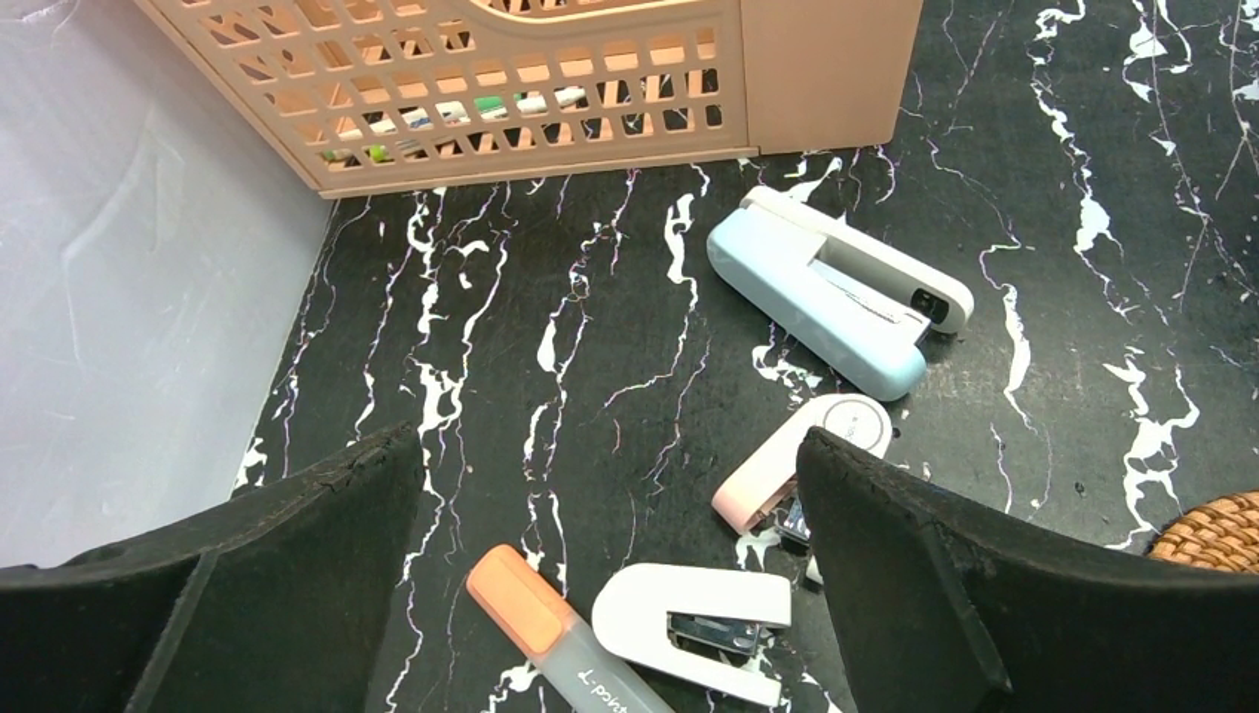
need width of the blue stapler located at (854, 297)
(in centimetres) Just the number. 4.9
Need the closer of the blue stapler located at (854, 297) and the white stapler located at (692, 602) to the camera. white stapler
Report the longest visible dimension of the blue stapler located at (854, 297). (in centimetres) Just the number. 9.4
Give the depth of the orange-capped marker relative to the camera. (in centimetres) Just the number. 22.1
